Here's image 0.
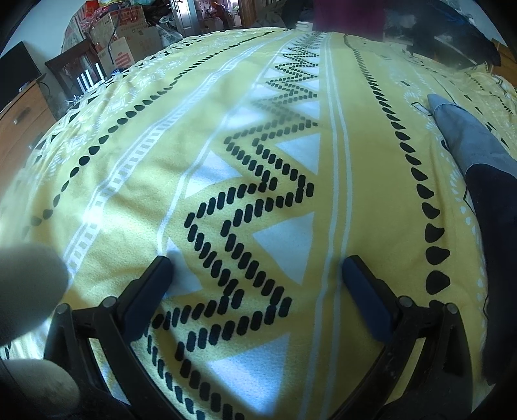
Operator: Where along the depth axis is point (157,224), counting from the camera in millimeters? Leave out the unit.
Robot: 117
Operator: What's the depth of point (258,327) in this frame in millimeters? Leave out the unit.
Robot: 85
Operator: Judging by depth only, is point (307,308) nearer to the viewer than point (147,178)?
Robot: yes
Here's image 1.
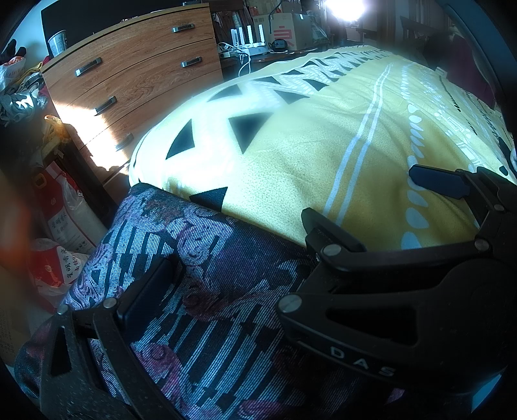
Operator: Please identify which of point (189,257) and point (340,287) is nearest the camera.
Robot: point (340,287)
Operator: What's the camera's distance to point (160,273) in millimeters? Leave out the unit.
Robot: 99
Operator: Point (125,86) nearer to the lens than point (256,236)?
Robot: no
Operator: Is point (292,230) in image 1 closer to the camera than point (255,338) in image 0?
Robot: no
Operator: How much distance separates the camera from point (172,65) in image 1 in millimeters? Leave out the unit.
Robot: 754
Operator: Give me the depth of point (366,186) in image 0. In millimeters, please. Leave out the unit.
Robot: 121
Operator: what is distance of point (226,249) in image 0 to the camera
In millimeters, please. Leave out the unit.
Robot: 106
